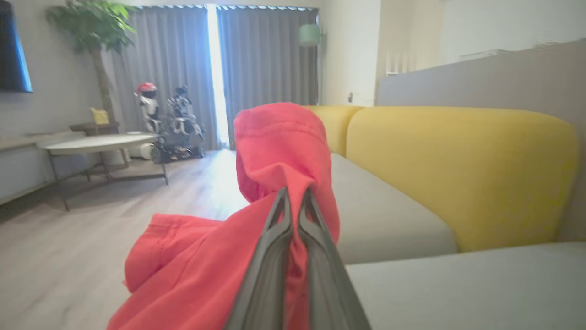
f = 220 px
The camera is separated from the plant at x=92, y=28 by 7.6 feet.
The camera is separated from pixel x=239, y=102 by 11.9 feet.
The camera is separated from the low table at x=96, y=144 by 5.2 feet.
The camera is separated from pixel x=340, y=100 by 8.7 feet.
